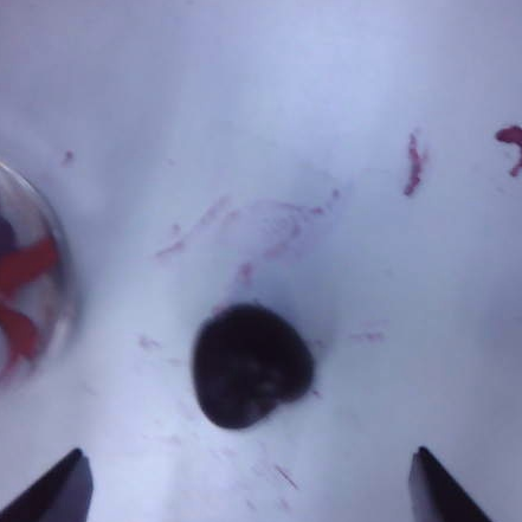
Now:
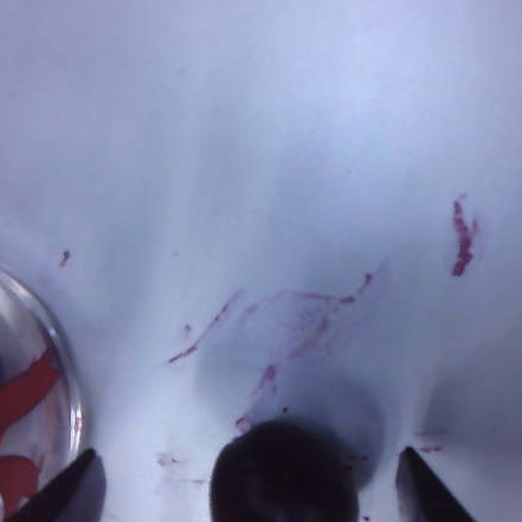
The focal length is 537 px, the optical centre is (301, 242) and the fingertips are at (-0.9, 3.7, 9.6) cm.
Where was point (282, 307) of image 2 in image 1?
[260, 214]
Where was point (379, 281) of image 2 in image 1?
[344, 196]
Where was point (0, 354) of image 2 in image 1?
[12, 226]
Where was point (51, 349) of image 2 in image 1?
[51, 239]
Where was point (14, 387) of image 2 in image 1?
[24, 256]
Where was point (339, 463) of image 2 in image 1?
[301, 338]
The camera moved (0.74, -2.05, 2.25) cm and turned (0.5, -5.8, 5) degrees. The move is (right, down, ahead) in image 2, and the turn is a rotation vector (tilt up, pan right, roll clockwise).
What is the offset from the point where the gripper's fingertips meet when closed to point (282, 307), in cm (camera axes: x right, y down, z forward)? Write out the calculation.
Same point in image 1: (260, 214)
Lens distortion: small
Corrected for the turn = (260, 214) rotated by (-0.5, 5.8, -5) degrees = (312, 220)
Shift in y = 220 - 307 = -87 px
Pixels from centre = 220 - 242 = -22 px
Depth = (focal length * move down - pixels from centre * move ahead) / shift = (537 * (-2.05) - (-22) * 2.25) / (-87) = (-1100.85 - (-49.5)) / (-87) = -1051.35 / (-87) = 12.1 cm
Right of the camera = (x - centre x) * depth / focal length = (282 - 301) * 12.1 / 537 = -0.4 cm
Down from the camera = (y - centre y) * depth / focal length = (307 - 242) * 12.1 / 537 = 1.5 cm
From the fingertips = (right, down, depth) - fingertips = (-0.4, 1.5, 12.1) - (-0.9, 3.7, 9.6) = (0.5, -2.2, 2.5) cm
Would the fingertips close on that exact spot? no
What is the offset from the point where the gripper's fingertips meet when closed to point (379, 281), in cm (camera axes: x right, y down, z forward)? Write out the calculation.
Same point in image 1: (344, 196)
Lens distortion: small
Corrected for the turn = (344, 196) rotated by (-0.5, 5.8, -5) degrees = (395, 194)
Shift in y = 194 - 281 = -87 px
Pixels from centre = 194 - 242 = -48 px
Depth = (focal length * move down - pixels from centre * move ahead) / shift = (537 * (-2.05) - (-48) * 2.25) / (-87) = (-1100.85 - (-108)) / (-87) = -992.85 / (-87) = 11.4 cm
Right of the camera = (x - centre x) * depth / focal length = (379 - 301) * 11.4 / 537 = 1.7 cm
Down from the camera = (y - centre y) * depth / focal length = (281 - 242) * 11.4 / 537 = 0.8 cm
From the fingertips = (right, down, depth) - fingertips = (1.7, 0.8, 11.4) - (-0.9, 3.7, 9.6) = (2.6, -2.9, 1.8) cm
Would the fingertips close on that exact spot? no
